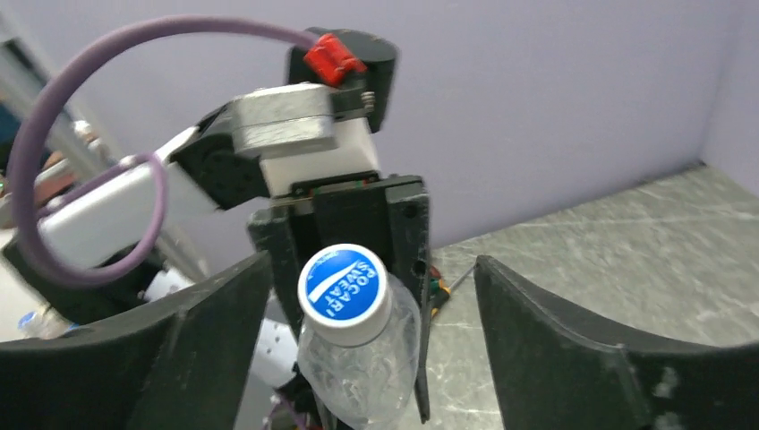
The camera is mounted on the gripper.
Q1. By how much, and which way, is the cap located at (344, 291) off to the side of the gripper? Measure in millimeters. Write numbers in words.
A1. Left by eight millimetres

